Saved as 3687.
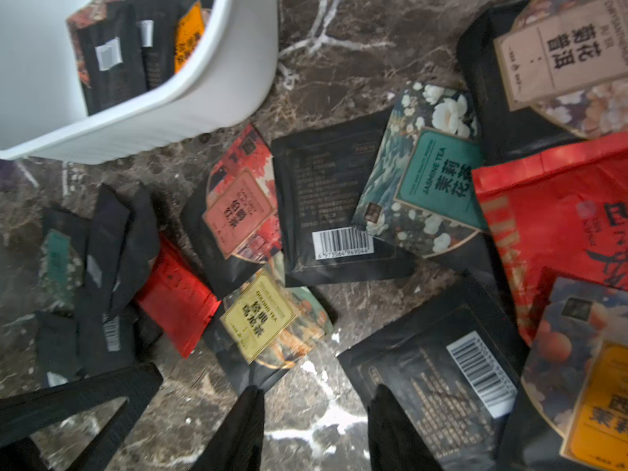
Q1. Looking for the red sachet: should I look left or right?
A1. Left

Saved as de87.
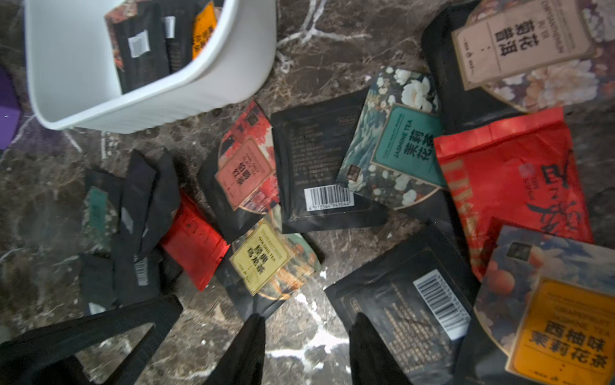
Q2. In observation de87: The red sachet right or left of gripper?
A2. Left

